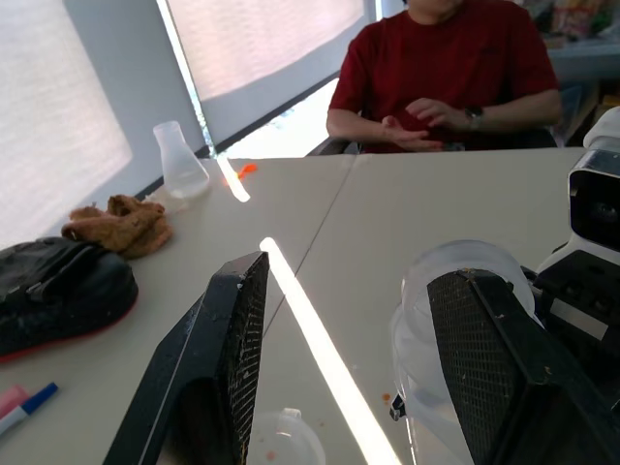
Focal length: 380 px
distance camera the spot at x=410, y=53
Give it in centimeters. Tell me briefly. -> 99.1 cm or so.
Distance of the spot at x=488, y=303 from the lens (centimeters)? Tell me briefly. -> Close to 7.4 cm.
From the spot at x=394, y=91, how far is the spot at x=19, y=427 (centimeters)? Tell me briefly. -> Just about 101.5 cm.
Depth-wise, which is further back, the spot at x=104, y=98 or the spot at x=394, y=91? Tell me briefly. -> That would be the spot at x=394, y=91.
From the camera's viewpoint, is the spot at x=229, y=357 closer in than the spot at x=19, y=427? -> yes
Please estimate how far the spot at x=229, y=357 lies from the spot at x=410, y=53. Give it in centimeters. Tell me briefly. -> They're about 108.2 cm apart.
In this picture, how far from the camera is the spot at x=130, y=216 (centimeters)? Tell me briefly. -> About 59.7 cm from the camera.
